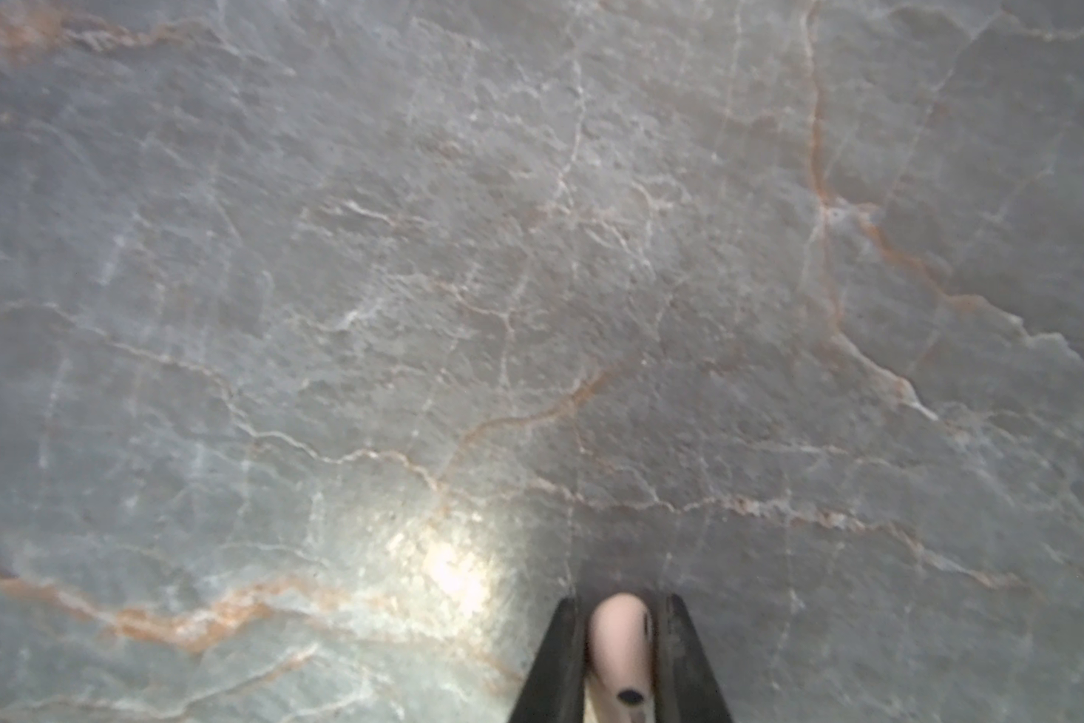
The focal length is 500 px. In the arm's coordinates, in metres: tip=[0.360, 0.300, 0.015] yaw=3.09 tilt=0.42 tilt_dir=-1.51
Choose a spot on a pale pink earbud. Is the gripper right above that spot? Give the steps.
Pale pink earbud: pixel (620, 625)
Spot straight below the gripper: (611, 626)
Offset right in the picture ≈ 0.002 m
Offset up in the picture ≈ 0.002 m
Picture right, in the arm's axes = (cos(yaw), sin(yaw)) = (cos(3.09), sin(3.09)) = (-0.999, 0.052)
Picture up, in the arm's axes = (-sin(yaw), cos(yaw)) = (-0.052, -0.999)
Move = offset right × picture right + offset up × picture up = 0.002 × (-0.999, 0.052) + 0.002 × (-0.052, -0.999) = (-0.002, -0.002) m
Target = tip + move = (0.360, 0.300) + (-0.002, -0.002) = (0.358, 0.298) m
Distance to move = √((-0.002)² + (-0.002)²) = 0.003 m
Lined up (within 0.02 m)? 0.003 < 0.02, so yes
